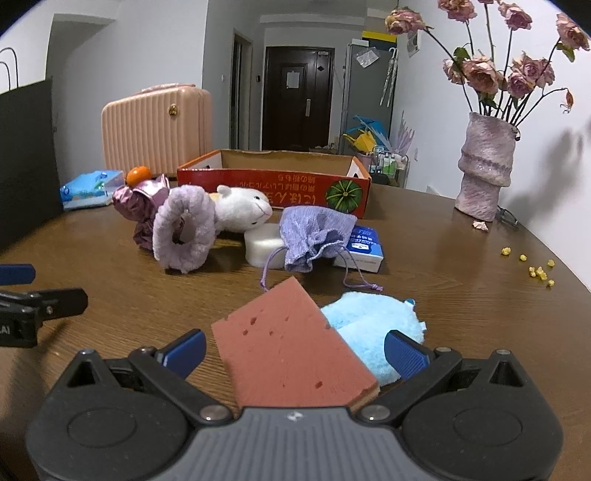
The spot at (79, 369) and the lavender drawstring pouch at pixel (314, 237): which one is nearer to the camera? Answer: spot at (79, 369)
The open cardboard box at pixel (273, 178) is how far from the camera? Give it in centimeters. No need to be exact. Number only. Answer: 41
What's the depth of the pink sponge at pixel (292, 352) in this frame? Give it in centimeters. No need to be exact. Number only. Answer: 15
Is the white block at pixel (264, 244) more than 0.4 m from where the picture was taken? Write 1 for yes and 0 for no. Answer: 0
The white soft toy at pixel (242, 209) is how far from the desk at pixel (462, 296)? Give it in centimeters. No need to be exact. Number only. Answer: 26
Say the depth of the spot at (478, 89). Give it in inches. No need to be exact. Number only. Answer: 13
